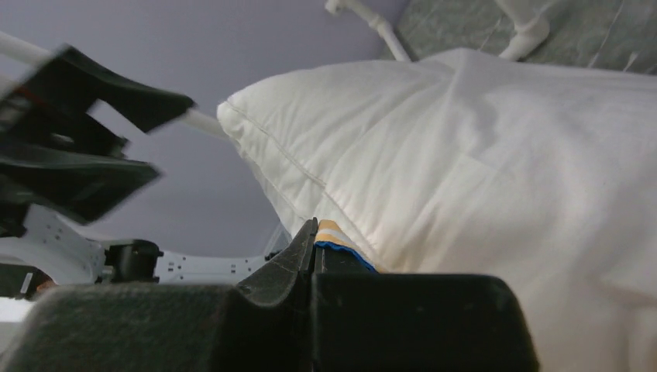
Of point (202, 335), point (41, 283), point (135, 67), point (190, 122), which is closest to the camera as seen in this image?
point (202, 335)

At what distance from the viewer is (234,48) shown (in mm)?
722

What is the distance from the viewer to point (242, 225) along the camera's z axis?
3.108 feet

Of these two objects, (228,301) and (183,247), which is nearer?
(228,301)

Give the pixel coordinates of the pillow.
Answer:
(480, 155)

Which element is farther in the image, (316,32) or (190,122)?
(316,32)

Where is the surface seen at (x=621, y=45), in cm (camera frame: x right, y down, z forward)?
(35.3, -17.1, 40.9)

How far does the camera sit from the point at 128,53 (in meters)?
0.66

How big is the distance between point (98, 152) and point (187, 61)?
0.46 meters

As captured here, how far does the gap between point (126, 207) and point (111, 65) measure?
1.080 ft

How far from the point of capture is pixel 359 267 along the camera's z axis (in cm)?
8.9

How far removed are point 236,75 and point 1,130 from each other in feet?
1.78

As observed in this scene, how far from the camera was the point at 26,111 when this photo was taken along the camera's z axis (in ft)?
0.89

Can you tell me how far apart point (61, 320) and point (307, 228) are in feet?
0.33

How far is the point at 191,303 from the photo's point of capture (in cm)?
3.2

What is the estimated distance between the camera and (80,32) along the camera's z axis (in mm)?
621

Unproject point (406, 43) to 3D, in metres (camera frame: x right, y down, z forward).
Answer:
(0.160, -0.315, 0.746)

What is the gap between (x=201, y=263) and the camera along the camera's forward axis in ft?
1.95
